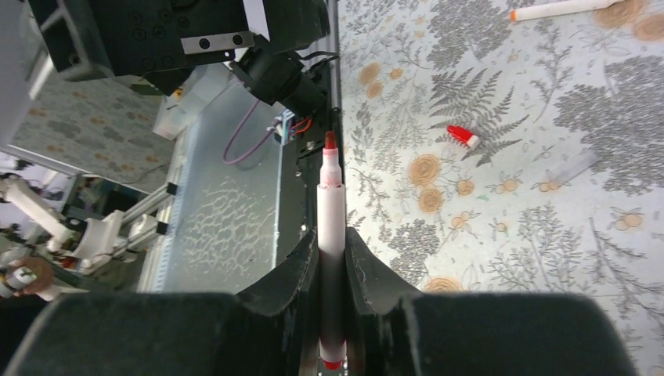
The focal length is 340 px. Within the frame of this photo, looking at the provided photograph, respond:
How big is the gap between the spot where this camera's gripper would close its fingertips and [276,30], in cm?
12.1

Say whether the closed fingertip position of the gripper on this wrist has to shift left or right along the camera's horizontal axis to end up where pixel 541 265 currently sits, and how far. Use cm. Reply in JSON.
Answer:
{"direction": "right", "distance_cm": 17.4}

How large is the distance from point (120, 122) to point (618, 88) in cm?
253.9

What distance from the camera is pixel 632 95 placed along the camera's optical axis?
0.946ft

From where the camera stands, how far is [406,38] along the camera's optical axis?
507 millimetres

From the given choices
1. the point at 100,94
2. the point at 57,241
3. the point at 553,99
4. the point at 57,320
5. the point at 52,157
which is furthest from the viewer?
the point at 100,94

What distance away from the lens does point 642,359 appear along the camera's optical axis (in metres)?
0.225

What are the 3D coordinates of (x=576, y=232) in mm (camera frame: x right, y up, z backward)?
(199, -33, -276)

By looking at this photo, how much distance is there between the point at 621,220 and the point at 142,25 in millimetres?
353

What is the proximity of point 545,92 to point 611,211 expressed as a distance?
13.7cm

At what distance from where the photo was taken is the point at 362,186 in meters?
0.447

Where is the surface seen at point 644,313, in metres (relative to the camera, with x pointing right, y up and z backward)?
(0.214, -0.084, -0.232)

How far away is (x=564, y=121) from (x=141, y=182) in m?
2.340

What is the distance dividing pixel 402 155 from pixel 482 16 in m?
0.206

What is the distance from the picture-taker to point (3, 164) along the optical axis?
2.431 m

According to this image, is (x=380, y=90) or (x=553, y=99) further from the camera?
(x=380, y=90)

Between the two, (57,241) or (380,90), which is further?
(57,241)

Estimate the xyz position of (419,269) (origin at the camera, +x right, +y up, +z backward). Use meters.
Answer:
(0.087, -0.080, -0.352)

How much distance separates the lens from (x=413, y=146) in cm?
41.8

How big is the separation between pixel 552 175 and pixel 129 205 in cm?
309.5

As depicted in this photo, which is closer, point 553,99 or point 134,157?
point 553,99

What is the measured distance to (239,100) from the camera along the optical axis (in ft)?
2.655

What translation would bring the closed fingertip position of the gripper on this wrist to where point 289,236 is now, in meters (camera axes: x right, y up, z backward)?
(-0.066, -0.046, -0.346)

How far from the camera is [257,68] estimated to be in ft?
1.531

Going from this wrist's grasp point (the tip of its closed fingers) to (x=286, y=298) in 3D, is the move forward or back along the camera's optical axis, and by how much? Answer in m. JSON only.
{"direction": "back", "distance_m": 0.075}

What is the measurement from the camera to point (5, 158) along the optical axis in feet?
8.039

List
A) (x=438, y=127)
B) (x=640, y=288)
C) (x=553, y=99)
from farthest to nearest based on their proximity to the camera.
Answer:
1. (x=438, y=127)
2. (x=553, y=99)
3. (x=640, y=288)
